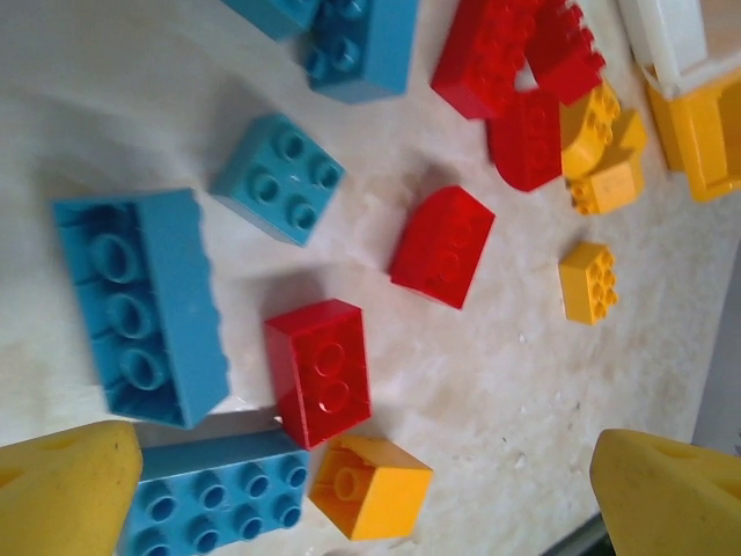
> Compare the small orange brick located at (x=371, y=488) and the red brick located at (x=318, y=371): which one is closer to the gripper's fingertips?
red brick
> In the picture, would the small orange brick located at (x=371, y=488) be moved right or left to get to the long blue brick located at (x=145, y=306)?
left
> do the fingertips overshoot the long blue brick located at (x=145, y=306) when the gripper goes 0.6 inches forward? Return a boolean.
false
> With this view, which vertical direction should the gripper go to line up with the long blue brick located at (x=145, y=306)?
up
